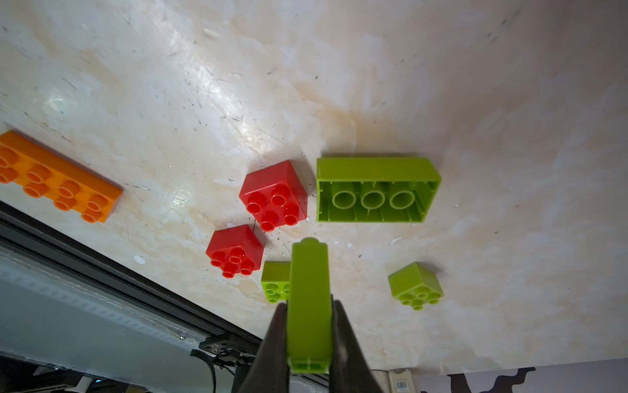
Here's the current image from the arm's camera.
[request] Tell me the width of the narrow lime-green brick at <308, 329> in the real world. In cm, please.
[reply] About 1.6 centimetres
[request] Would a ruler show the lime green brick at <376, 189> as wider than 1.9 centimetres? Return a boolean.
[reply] True
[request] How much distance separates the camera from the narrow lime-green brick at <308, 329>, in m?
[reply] About 0.073 metres
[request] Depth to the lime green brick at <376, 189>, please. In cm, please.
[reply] About 12.0 centimetres
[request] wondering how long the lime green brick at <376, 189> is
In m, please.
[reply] About 0.064 metres
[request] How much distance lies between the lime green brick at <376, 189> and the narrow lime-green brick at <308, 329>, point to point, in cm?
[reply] About 7.4 centimetres
